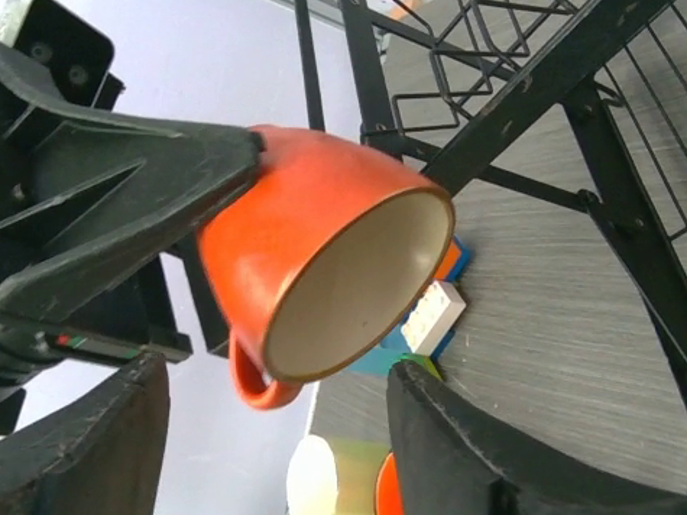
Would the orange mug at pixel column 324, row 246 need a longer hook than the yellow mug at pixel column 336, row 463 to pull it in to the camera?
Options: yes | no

no

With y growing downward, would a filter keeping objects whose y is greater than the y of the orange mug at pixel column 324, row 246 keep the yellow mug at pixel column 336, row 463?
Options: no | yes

yes

